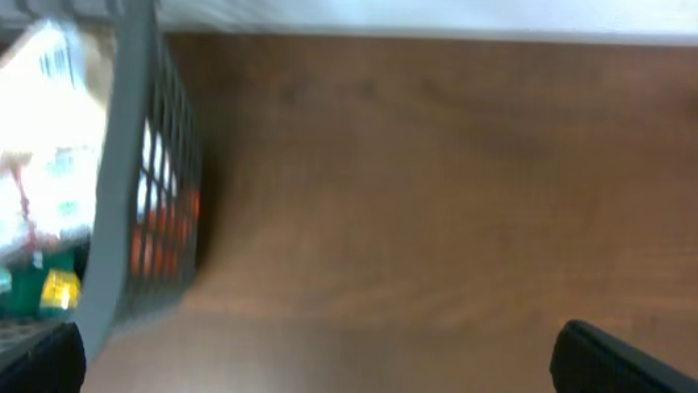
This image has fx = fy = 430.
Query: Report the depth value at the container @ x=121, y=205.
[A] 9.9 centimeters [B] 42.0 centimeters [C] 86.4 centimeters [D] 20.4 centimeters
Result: D
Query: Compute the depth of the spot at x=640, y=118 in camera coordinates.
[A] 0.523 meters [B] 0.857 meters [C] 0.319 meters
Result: A
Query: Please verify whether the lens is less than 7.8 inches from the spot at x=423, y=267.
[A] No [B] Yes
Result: A
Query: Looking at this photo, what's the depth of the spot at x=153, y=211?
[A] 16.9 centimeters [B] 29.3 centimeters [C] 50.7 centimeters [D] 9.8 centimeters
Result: B
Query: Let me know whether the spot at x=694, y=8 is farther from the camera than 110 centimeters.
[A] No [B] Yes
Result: A
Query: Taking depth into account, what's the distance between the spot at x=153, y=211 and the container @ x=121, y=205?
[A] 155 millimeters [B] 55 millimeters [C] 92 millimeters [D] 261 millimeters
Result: C
